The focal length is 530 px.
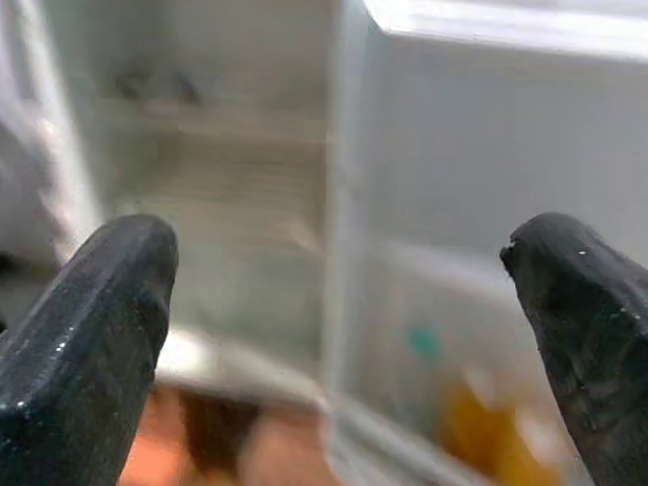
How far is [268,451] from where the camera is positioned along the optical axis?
2.629ft

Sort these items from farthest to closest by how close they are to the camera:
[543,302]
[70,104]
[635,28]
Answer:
[70,104], [635,28], [543,302]

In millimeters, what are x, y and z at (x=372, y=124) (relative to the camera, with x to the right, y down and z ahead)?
(42, -104, 458)

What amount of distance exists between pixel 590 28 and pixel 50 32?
608 millimetres

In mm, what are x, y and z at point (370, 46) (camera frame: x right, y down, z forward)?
(36, -155, 411)

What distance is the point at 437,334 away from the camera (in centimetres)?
55.4

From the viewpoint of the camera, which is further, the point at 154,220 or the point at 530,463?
the point at 530,463

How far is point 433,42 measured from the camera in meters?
0.41

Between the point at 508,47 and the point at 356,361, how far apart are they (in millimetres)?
359

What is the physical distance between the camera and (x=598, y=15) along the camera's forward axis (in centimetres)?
34.7

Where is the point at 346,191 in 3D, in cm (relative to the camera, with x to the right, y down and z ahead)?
(1.9, -4.7, 47.5)

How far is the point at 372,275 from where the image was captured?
52.7 centimetres

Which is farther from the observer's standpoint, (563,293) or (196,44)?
(196,44)

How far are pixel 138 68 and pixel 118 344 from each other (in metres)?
0.86

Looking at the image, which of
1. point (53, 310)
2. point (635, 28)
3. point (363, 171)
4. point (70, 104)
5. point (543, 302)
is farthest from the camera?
point (70, 104)

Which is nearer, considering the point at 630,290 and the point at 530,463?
the point at 630,290

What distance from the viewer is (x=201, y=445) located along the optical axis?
97.0 centimetres

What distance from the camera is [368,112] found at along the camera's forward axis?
1.469 ft

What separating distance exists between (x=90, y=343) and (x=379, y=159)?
0.44m

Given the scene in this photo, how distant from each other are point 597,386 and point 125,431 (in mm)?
68

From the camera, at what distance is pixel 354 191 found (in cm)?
47.9

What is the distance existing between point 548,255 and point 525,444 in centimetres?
48.9

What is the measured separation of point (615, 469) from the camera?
0.07 meters
